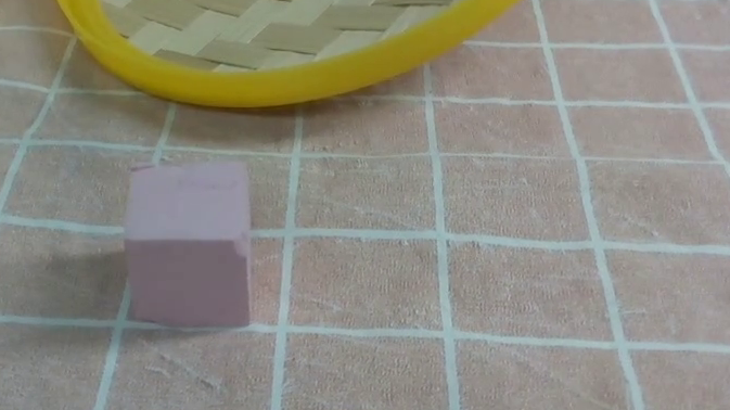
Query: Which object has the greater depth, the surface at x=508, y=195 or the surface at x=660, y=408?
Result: The surface at x=508, y=195
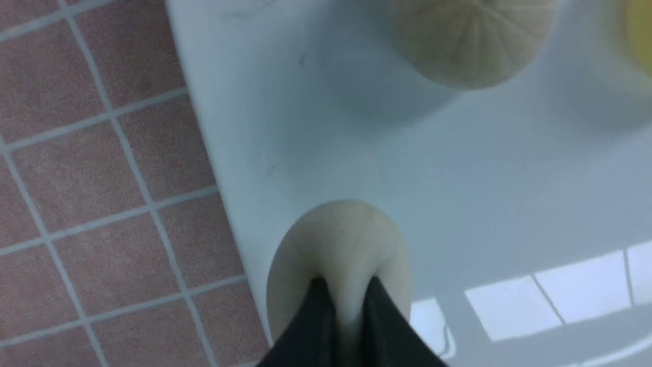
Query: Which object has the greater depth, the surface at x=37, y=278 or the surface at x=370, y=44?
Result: The surface at x=37, y=278
